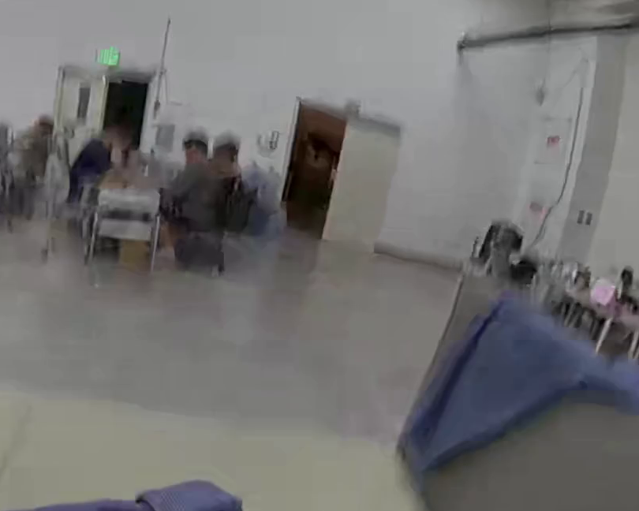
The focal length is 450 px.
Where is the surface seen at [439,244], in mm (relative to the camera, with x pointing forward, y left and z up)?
(7743, -2071, 240)

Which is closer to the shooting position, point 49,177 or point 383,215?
point 49,177

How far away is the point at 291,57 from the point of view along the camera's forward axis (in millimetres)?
6522

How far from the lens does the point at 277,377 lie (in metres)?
2.47

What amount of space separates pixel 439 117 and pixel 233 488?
7.34 meters

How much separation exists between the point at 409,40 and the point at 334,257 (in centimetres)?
380.7

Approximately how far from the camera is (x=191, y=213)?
3.79 m

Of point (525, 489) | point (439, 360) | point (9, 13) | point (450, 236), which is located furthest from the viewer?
point (450, 236)

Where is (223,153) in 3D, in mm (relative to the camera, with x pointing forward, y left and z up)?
(4083, 846, 964)

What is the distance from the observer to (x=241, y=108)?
649.2 cm

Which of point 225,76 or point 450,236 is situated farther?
point 450,236

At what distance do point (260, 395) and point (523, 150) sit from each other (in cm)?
728.1

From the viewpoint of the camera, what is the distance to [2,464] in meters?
0.64

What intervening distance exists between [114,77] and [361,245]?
4625 millimetres

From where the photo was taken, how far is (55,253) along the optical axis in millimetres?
3526

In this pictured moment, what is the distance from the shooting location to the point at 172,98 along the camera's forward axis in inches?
243.99

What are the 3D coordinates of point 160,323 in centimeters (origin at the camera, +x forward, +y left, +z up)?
(269.8, 100.2, -42.5)

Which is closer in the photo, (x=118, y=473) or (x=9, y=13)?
(x=118, y=473)

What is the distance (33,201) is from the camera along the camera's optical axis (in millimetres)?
4478

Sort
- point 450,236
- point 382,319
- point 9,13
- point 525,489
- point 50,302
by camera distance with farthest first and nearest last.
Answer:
point 450,236, point 9,13, point 382,319, point 50,302, point 525,489

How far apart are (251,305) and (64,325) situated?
1527mm

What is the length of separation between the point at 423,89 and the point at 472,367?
23.028ft

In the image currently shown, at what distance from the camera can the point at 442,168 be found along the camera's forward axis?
7449 mm
